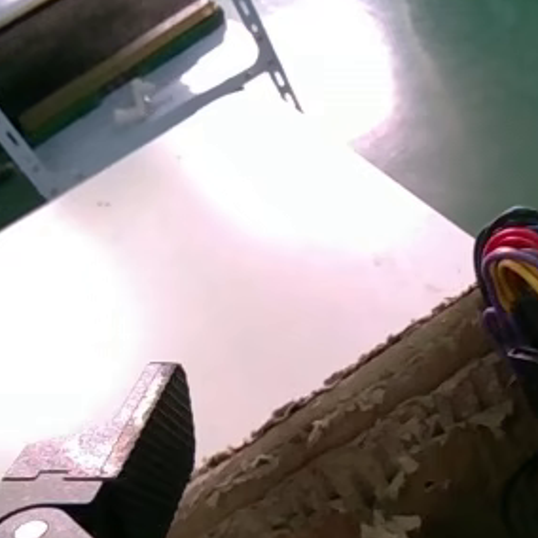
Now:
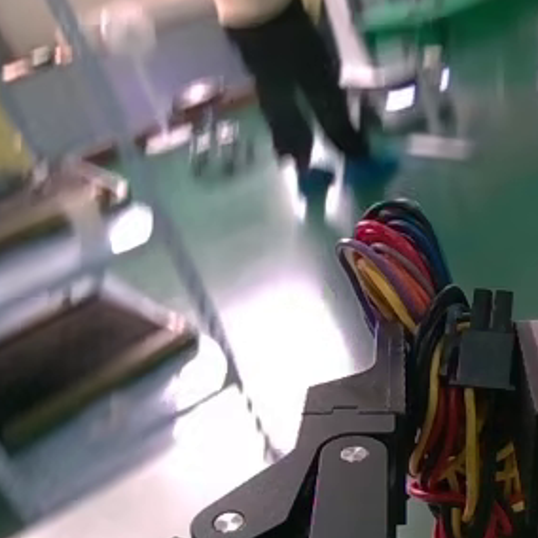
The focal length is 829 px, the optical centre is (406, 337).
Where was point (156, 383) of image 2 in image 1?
[181, 67]
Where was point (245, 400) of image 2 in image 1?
[281, 88]
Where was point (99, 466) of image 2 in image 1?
[127, 155]
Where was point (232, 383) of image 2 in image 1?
[265, 69]
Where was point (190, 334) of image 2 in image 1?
[213, 12]
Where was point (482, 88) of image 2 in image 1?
out of view
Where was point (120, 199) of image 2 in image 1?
out of view
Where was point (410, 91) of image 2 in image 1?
out of view
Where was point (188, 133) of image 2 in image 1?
out of view
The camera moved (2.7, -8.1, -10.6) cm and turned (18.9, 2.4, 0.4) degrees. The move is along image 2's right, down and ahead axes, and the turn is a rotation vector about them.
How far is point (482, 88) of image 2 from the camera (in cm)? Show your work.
Match in image 1: out of view, so can't triangulate
Depth ≈ 474.6 cm
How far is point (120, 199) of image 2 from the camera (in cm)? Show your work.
Match in image 1: out of view, so can't triangulate
Depth ≈ 174.1 cm
